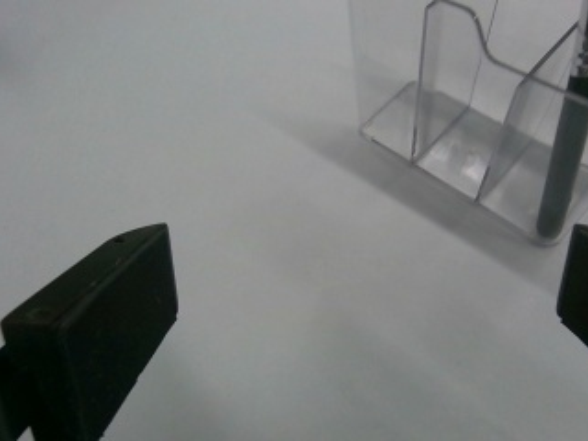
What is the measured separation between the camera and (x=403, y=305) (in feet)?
0.61

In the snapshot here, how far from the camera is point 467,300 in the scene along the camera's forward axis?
18.1 centimetres

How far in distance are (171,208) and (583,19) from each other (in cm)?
21.8

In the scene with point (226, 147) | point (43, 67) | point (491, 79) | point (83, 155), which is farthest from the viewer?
point (43, 67)

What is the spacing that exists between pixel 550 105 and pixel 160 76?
0.27 metres

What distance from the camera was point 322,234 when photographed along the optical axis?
0.21 meters

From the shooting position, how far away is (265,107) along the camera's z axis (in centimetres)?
27.0

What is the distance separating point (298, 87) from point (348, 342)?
17.6cm

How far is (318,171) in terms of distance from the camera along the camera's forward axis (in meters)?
0.23

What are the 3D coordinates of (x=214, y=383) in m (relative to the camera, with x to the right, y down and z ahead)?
(-0.036, 0.075, 0.186)

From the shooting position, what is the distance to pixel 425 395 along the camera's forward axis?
16.6 cm

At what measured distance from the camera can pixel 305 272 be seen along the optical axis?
0.20 m

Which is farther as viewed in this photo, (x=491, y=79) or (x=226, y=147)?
(x=226, y=147)

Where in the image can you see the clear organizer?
(491, 138)

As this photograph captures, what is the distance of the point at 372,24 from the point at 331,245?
0.11 metres

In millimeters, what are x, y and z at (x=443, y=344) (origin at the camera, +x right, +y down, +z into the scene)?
(67, 56, 174)

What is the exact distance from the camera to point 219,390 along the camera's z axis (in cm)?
18.4

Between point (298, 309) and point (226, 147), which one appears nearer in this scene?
point (298, 309)
